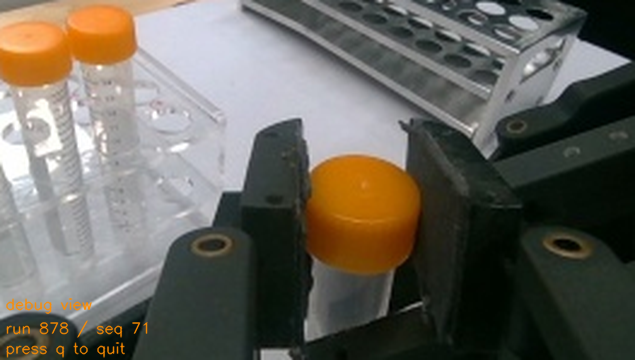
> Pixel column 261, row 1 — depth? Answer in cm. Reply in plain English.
It's roughly 42.9 cm from the lens.
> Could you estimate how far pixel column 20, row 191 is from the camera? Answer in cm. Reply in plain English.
Around 17.3 cm.
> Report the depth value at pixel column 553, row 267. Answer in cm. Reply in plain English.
Close to 6.8 cm.
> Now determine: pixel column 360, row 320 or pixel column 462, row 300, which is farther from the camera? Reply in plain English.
Pixel column 360, row 320 is more distant.
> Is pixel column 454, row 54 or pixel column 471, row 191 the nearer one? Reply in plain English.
It looks like pixel column 471, row 191 is nearer.
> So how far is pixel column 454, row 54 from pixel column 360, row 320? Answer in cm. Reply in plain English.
Estimated: 26.9 cm.
